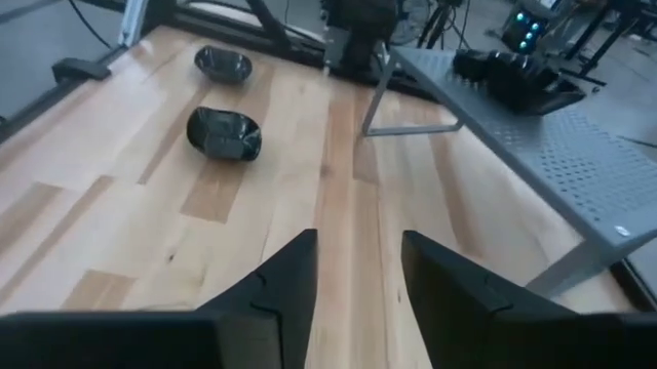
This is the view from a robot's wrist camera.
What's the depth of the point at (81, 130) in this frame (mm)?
That's 371 millimeters.
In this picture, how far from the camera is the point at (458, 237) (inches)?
It's roughly 16.1 inches from the lens.
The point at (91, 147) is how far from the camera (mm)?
The point at (91, 147) sits about 358 millimeters away.
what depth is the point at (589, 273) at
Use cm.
The point at (589, 273) sits about 41.6 centimeters away.
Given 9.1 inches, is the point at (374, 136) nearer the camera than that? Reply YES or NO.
NO.
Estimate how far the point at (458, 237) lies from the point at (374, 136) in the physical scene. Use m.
Around 0.201 meters.
